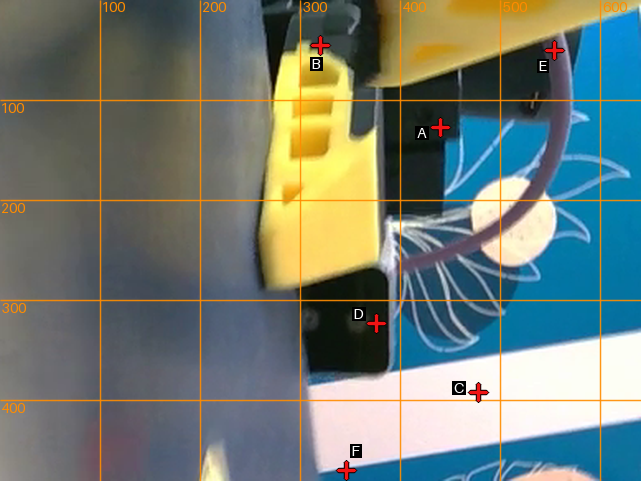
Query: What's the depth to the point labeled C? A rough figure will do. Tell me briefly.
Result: Around 0.77 metres.
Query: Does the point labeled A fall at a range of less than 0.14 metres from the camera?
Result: No
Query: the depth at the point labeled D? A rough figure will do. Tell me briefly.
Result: About 0.23 metres from the camera.
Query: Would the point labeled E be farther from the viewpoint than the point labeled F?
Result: No
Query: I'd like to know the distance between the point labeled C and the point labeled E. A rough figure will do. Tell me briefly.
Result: 0.59 metres or so.
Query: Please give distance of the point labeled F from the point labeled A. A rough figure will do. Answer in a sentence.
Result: The distance is about 0.64 metres.
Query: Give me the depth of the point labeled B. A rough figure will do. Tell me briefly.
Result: 0.17 metres.
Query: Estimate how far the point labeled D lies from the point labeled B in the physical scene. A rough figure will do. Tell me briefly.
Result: Roughly 0.10 metres.
